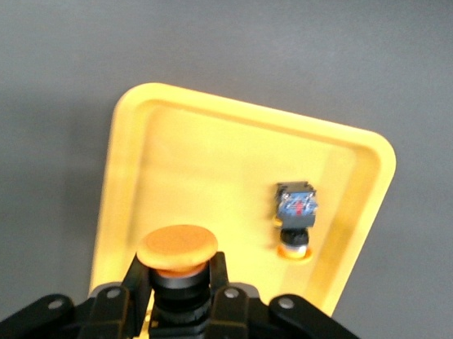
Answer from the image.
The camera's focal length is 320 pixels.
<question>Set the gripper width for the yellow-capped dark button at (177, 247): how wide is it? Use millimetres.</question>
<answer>37 millimetres</answer>
